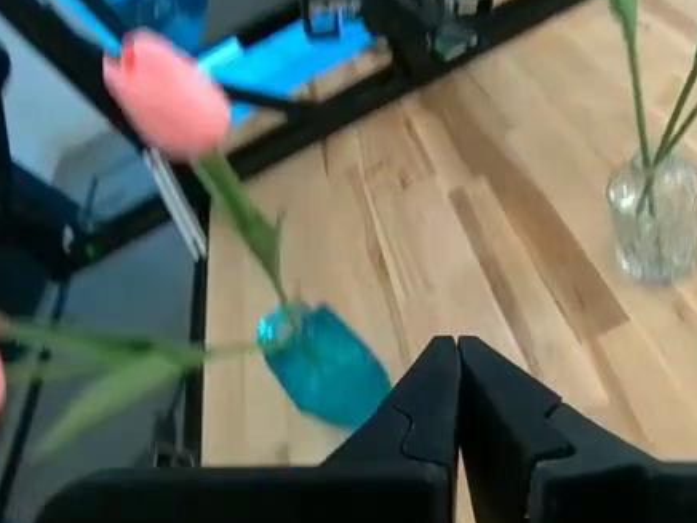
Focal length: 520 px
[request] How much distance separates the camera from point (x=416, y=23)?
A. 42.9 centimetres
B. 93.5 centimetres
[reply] A
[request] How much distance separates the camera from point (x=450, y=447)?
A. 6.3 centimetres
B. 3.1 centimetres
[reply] A
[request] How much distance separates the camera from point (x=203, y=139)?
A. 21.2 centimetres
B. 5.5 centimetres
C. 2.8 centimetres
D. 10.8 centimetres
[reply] A
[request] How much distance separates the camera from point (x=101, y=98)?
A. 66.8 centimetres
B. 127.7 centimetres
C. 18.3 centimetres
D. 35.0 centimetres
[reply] A
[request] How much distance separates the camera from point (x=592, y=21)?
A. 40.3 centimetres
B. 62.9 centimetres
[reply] B
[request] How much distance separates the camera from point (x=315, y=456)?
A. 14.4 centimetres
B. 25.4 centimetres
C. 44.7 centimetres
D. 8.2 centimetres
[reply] C
